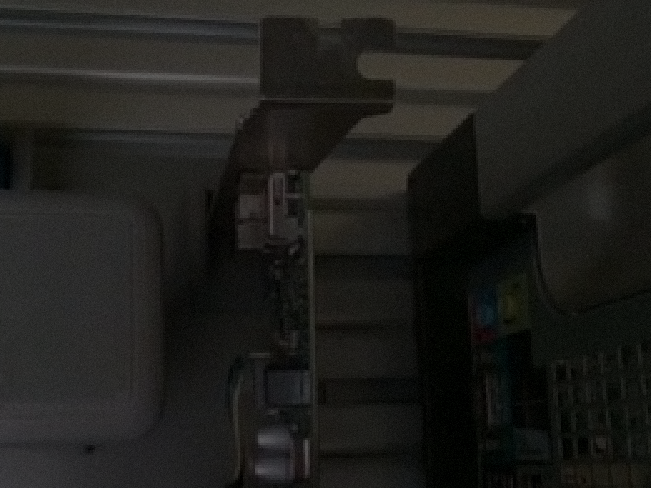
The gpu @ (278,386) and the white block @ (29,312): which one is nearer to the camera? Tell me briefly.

Pretty sure it's the white block.

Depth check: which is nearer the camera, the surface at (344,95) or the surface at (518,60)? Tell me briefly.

The nearer one is the surface at (344,95).

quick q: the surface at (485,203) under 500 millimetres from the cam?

Yes.

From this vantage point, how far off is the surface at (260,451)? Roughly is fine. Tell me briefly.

That's 133 millimetres.

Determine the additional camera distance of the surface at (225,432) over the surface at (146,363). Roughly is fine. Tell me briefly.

137 millimetres, approximately.

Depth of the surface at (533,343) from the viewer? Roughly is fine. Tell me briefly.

It's roughly 203 millimetres from the lens.

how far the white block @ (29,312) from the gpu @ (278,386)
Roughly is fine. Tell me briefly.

The distance is about 64 millimetres.

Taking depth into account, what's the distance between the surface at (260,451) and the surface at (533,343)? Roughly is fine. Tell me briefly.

Roughly 96 millimetres in a straight line.

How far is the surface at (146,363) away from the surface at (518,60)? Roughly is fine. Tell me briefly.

roughly 240 millimetres

